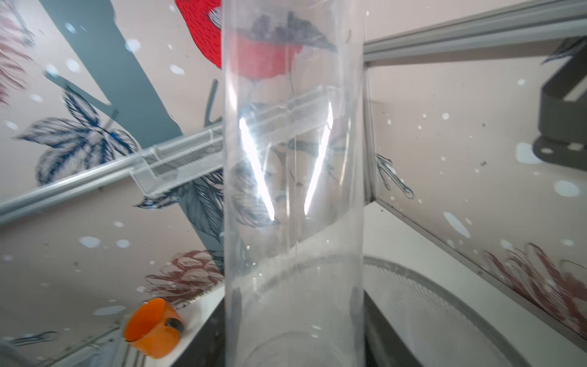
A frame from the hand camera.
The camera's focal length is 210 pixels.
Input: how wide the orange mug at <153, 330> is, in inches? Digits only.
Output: 4.5
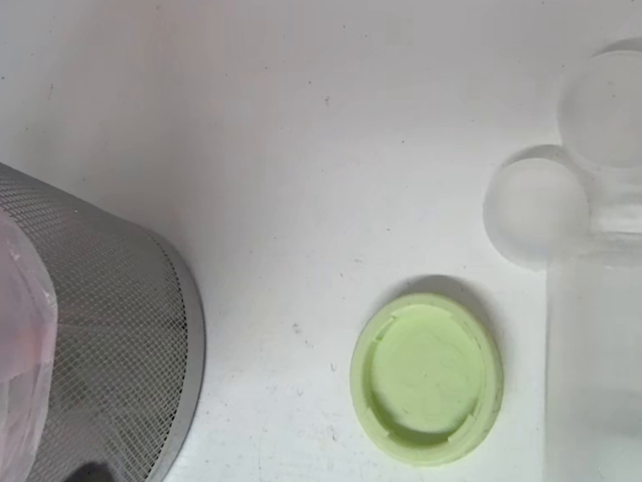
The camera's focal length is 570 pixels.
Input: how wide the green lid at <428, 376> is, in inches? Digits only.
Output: 3.1
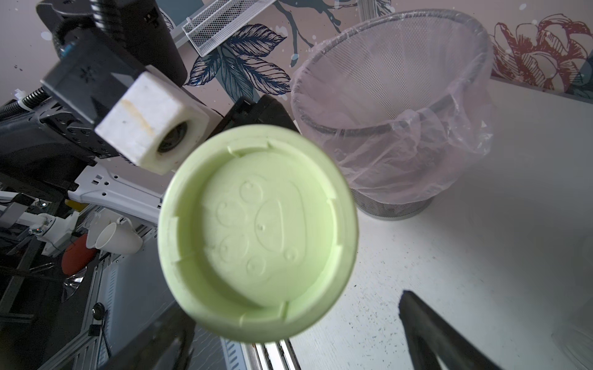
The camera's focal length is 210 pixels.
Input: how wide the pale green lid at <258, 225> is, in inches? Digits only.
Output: 3.0
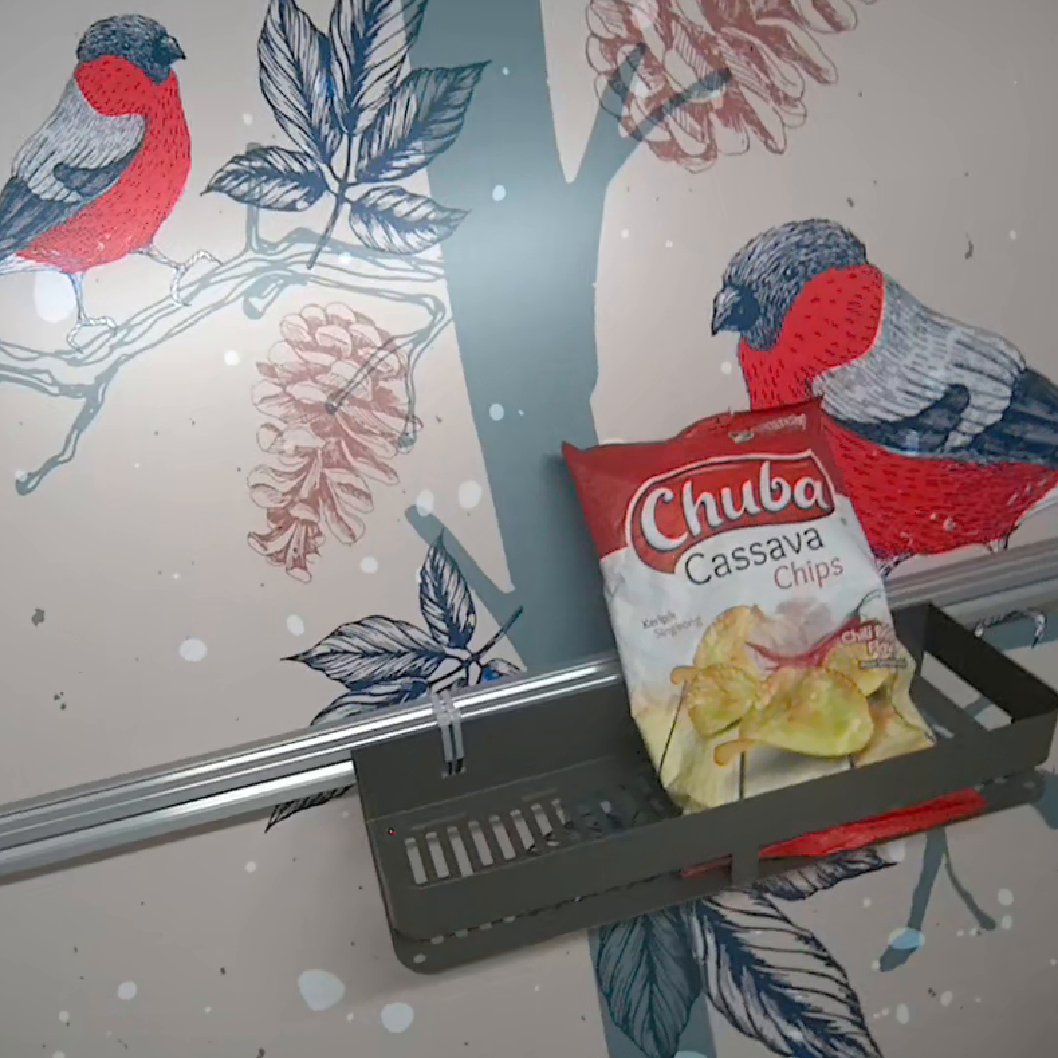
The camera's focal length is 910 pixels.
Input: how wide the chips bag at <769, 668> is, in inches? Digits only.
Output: 6.4
